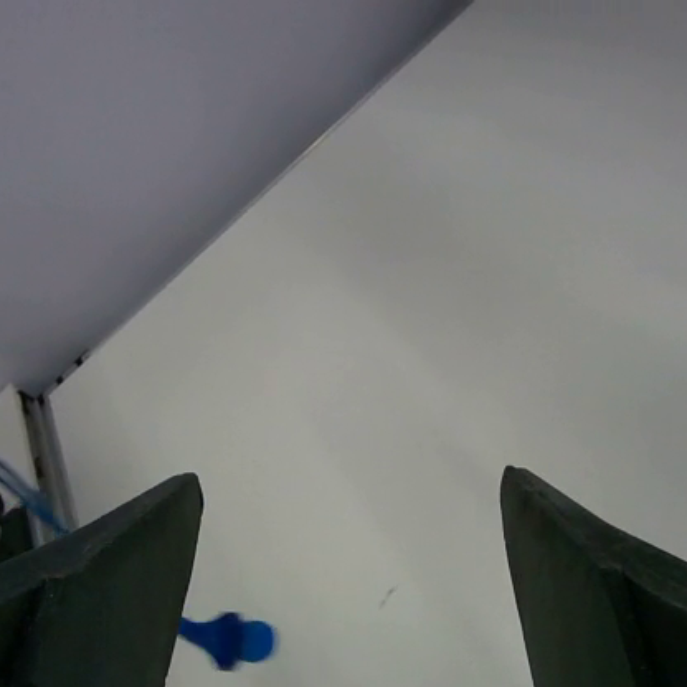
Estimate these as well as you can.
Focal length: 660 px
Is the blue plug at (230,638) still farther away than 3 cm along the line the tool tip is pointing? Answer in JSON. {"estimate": true}
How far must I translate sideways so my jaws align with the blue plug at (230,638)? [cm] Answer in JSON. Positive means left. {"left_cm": 8.3}
